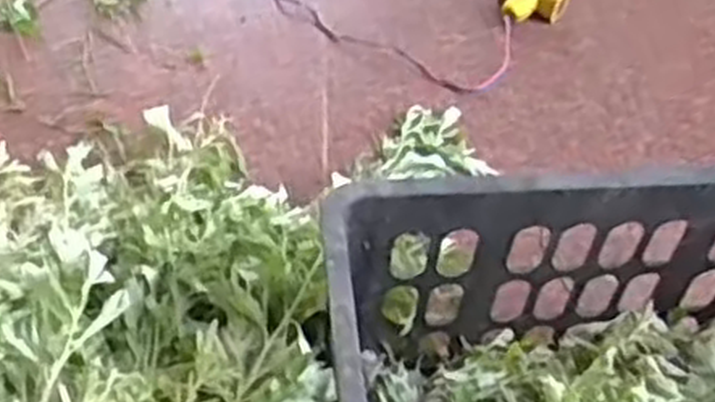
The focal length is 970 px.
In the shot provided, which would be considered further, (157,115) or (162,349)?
(157,115)

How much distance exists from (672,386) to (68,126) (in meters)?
0.67

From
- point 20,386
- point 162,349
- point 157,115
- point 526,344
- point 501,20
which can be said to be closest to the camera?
point 20,386

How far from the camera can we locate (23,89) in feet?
3.58

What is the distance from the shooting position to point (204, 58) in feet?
3.77

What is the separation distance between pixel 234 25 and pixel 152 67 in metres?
0.12

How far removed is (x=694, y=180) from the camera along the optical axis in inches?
29.15

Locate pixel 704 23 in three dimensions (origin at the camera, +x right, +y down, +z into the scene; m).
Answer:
(0.444, -0.228, 1.254)

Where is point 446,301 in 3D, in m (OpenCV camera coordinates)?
(0.080, 0.090, 0.889)

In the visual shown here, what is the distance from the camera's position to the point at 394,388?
0.84 meters

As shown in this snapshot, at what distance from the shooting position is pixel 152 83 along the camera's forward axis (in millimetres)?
1128

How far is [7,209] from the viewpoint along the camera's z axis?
86.8cm

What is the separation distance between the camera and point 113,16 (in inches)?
46.53

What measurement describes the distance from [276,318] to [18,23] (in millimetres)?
582

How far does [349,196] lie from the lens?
69.8 cm

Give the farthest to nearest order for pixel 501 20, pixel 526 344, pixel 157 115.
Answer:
pixel 501 20 → pixel 157 115 → pixel 526 344

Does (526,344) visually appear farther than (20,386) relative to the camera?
Yes

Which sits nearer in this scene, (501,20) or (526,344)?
(526,344)

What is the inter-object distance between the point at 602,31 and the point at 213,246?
25.62 inches

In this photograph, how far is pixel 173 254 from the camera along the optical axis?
2.740 ft

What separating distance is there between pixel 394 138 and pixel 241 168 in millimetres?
178

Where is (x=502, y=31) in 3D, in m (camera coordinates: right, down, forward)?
(0.181, -0.213, 1.212)

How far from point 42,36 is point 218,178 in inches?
13.32
